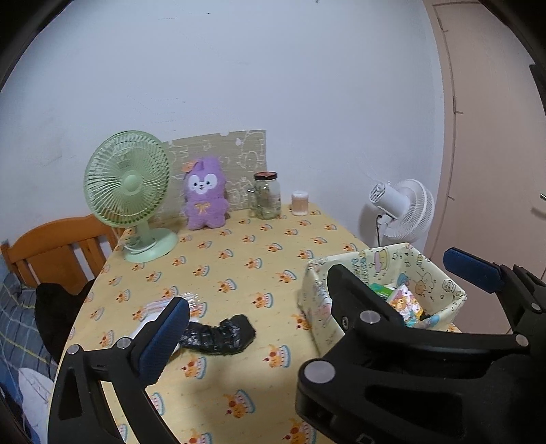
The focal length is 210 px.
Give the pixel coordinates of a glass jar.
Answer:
(266, 196)

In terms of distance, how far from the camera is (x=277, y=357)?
25.6 cm

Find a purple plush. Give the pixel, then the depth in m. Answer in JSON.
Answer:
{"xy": [205, 195], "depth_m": 0.586}

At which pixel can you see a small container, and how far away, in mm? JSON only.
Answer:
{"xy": [299, 203], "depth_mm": 669}

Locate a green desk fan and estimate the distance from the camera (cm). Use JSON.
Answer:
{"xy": [128, 181], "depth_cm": 34.3}

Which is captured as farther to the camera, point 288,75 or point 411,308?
point 288,75

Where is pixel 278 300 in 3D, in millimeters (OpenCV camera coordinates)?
(6, 107, 359)

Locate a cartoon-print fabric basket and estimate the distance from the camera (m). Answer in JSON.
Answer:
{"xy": [430, 270], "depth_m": 0.257}

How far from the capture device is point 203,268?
445 mm

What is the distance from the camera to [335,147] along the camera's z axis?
741mm

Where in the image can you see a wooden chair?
(58, 249)

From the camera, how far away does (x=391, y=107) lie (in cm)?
71.2

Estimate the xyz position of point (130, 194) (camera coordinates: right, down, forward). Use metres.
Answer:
(-0.301, -0.093, 0.357)

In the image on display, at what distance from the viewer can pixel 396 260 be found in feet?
1.045

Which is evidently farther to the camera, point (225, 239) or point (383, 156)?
point (383, 156)

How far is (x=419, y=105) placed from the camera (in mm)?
733

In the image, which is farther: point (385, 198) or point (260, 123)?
point (385, 198)

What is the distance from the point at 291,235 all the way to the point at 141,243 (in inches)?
16.55

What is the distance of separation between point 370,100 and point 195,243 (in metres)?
0.871

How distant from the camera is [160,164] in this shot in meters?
0.404

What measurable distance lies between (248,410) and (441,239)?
4.450 feet

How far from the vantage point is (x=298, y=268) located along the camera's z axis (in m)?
0.435

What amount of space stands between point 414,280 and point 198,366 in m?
0.359
